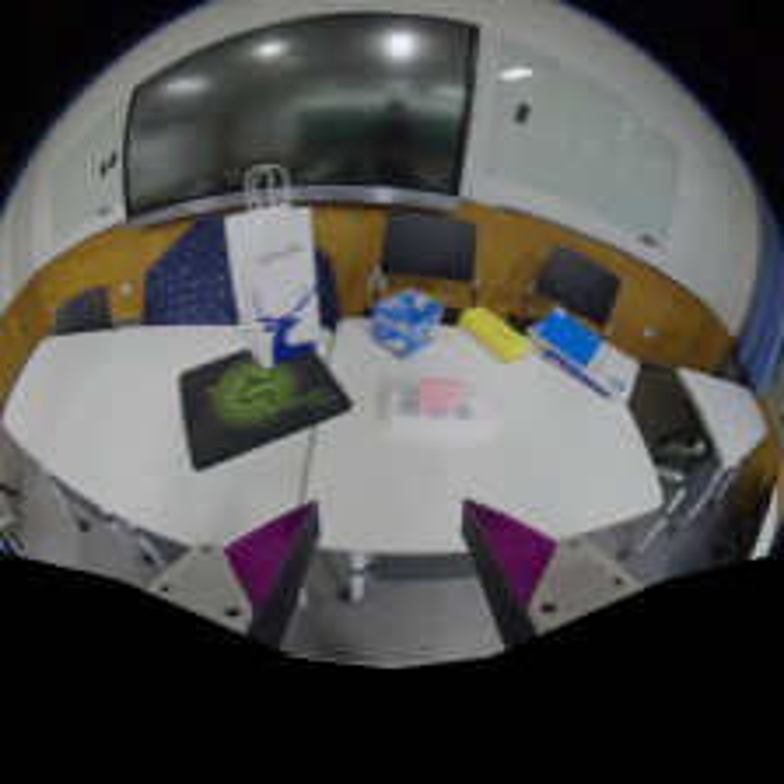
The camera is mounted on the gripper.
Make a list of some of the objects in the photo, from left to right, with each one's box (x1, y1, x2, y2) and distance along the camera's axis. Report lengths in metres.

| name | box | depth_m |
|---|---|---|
| black green mouse pad | [178, 350, 350, 469] | 0.487 |
| white paper bag | [224, 164, 322, 368] | 0.422 |
| blue tissue box | [371, 290, 444, 357] | 0.561 |
| black chair | [371, 214, 480, 326] | 1.260 |
| pink block | [416, 378, 466, 413] | 0.457 |
| yellow box | [458, 308, 528, 360] | 0.649 |
| black chair | [508, 245, 620, 332] | 1.275 |
| blue white box | [528, 308, 640, 402] | 0.691 |

